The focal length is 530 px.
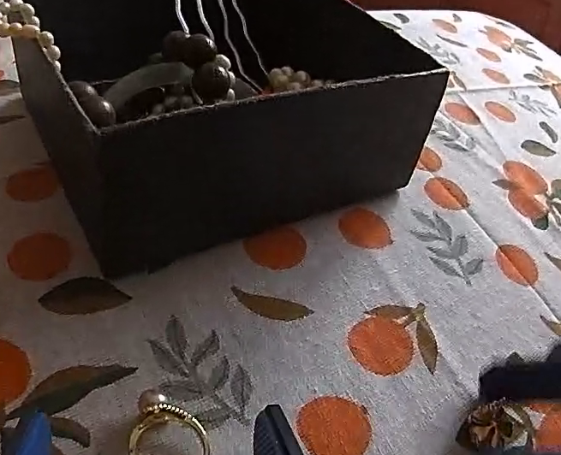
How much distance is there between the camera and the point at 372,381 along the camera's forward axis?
14.9cm

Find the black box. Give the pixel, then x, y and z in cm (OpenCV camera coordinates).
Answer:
[233, 117], at (-1.2, -2.9, 13.6)

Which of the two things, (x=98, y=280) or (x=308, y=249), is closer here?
(x=98, y=280)

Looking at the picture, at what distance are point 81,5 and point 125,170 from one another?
0.120 m

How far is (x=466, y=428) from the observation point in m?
0.144

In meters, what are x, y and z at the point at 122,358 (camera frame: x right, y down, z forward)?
(-0.044, 0.037, 0.138)

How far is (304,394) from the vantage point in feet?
0.466

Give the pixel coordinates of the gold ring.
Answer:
[169, 451]

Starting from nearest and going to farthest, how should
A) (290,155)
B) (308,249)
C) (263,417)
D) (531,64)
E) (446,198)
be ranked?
(263,417) < (290,155) < (308,249) < (446,198) < (531,64)

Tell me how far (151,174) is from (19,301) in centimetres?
5.9

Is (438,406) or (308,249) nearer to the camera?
(438,406)

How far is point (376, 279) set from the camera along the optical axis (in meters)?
0.178

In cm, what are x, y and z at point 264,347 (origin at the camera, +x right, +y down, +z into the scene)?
(-0.4, 3.5, 15.0)

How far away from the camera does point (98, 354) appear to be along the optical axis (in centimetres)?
13.8

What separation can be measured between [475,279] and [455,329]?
0.028 meters

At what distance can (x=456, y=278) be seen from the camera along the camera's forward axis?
7.32 inches

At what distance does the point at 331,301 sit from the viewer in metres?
0.167

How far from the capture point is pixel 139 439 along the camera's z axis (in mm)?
123

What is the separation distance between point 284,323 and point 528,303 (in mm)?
99
